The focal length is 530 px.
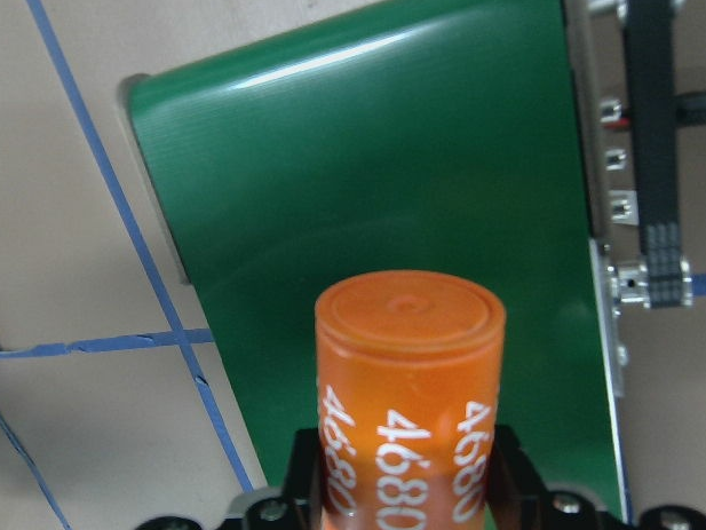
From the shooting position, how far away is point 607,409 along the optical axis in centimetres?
17.0

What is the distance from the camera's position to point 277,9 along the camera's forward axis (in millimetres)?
233

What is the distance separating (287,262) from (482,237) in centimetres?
7.0

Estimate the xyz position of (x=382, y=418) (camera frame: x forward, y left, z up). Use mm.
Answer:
(118, -7, -34)

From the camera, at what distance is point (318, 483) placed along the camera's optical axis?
13.8 centimetres

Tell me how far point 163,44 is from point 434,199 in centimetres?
17.6

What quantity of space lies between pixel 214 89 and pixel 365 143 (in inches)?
2.18

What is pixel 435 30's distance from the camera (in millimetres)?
146

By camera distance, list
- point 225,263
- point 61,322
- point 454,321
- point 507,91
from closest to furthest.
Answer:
point 454,321 → point 507,91 → point 225,263 → point 61,322

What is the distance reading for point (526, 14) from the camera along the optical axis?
0.14 m

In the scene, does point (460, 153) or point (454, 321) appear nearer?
point (454, 321)

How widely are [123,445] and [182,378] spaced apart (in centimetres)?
10.6

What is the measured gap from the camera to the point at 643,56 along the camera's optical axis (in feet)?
0.44

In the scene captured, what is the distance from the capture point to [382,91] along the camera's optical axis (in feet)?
0.52

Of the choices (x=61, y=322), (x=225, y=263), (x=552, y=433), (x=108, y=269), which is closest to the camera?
(x=552, y=433)

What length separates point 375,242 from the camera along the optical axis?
177mm

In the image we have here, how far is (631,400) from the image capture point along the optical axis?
9.56 inches

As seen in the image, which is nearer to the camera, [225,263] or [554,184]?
[554,184]

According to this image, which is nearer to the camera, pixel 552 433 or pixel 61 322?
pixel 552 433

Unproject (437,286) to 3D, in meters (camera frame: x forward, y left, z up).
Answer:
(0.140, -0.022, -0.006)

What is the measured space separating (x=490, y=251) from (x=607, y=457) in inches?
3.20

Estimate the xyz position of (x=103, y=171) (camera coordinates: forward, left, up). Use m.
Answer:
(0.307, 0.143, 0.054)

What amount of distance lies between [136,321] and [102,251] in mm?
50
